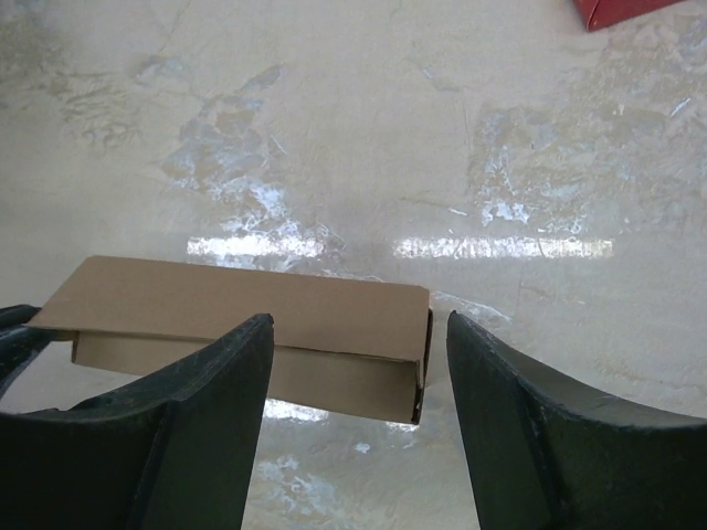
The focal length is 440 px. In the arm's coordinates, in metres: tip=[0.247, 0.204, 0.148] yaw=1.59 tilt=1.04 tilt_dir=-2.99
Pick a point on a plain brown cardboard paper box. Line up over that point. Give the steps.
Plain brown cardboard paper box: pixel (351, 339)
Where the gripper would land: (376, 326)
Offset right in the picture ≈ -0.010 m
Offset up in the picture ≈ -0.005 m
Picture right, in the arm's axes = (cos(yaw), sin(yaw)) = (cos(1.59), sin(1.59)) = (-0.019, 1.000)
Picture up, in the arm's axes = (-sin(yaw), cos(yaw)) = (-1.000, -0.019)
Move = offset right × picture right + offset up × picture up = -0.010 × (-0.019, 1.000) + (-0.005) × (-1.000, -0.019) = (0.005, -0.010) m
Target = tip + move = (0.247, 0.204) + (0.005, -0.010) = (0.252, 0.194) m
Length of the move = √(0.005² + (-0.010)²) = 0.011 m
Lined up already (within 0.02 m)? 0.011 < 0.02, so yes
